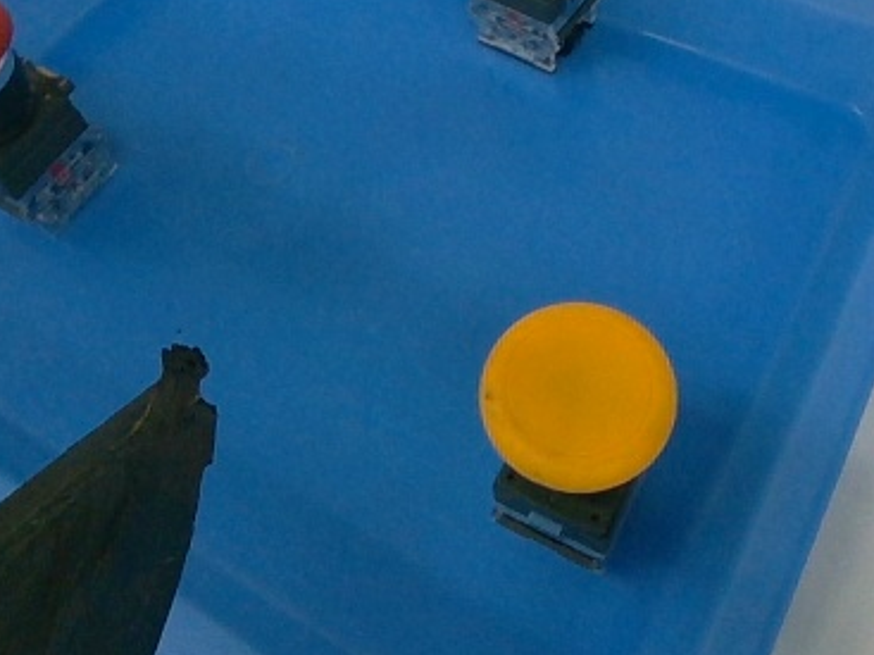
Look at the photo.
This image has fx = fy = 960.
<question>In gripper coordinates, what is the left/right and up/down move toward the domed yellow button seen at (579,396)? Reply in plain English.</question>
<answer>The in-plane displacement from the gripper axis to the domed yellow button seen at (579,396) amounts to 0.4 centimeters to the right and 5.5 centimeters down.</answer>
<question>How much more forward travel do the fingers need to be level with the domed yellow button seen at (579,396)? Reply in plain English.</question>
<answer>Along the tool axis, the domed yellow button seen at (579,396) sits beyond the tool tip by 6.3 centimeters.</answer>
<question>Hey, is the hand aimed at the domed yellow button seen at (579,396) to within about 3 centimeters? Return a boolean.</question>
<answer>False</answer>
